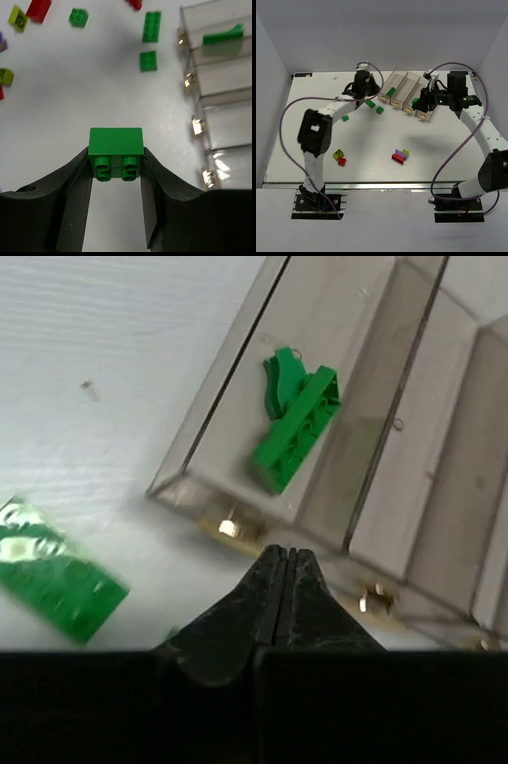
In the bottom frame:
- Need the closer of the green lego at (294,414) and the bins at (479,422) to the camera.
- The green lego
- The green lego at (294,414): how long? Measure in inches.
- 2.7 inches
